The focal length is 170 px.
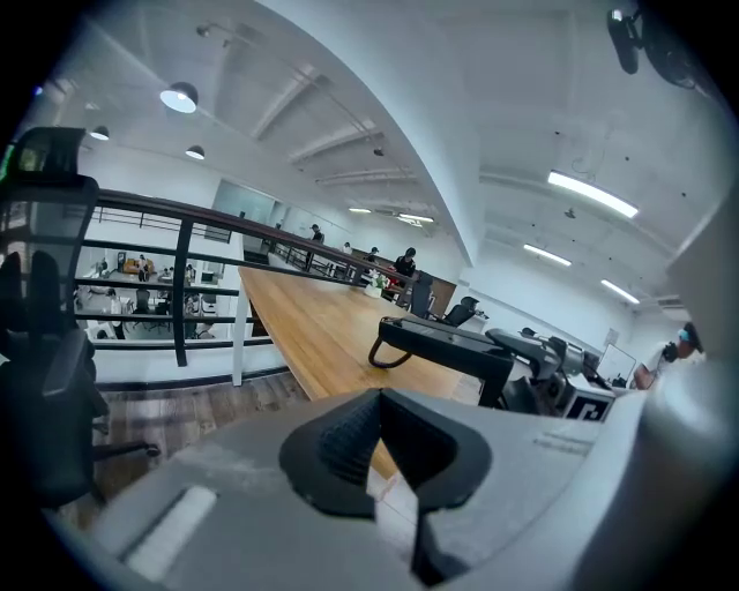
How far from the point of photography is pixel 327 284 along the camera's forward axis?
1.112m

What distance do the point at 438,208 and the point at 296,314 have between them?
260.3 cm

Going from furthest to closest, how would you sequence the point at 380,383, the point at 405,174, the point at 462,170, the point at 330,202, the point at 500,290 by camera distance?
the point at 330,202
the point at 500,290
the point at 405,174
the point at 462,170
the point at 380,383

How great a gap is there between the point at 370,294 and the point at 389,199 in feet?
17.070

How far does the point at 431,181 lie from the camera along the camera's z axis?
1747 millimetres

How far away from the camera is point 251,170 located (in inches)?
159.33

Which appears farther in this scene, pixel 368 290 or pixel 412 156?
pixel 412 156

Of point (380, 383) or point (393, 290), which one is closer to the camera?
point (380, 383)

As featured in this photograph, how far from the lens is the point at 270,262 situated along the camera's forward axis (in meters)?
5.296

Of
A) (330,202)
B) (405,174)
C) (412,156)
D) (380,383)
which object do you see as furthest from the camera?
(330,202)

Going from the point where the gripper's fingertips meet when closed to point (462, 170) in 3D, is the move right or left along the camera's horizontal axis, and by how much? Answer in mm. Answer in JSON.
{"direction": "right", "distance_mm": 1341}

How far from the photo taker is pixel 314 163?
4.490 m

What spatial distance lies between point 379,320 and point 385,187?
516.2 centimetres

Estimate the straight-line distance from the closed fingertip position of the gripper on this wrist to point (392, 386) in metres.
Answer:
0.300

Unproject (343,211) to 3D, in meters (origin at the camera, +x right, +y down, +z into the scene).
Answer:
(-1.143, -3.425, 6.327)

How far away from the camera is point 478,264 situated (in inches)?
189.43

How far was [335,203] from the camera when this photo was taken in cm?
613.5

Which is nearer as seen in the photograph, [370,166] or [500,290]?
[370,166]

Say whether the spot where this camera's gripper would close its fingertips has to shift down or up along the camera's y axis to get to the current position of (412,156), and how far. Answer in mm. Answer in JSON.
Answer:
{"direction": "up", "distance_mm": 1475}

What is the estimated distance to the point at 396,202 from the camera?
5.225 metres

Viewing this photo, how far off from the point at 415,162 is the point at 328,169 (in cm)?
451.4

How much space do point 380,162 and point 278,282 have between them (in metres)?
4.301

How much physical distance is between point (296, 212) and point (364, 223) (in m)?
2.552

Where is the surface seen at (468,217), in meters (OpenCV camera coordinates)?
(1.875, -1.619, 3.008)

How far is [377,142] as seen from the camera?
261.0cm

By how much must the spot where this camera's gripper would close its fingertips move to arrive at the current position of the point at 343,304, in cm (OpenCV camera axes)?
(-15.0, -3.1, 72.8)

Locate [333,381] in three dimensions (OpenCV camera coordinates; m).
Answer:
(-0.077, 0.158, 0.315)
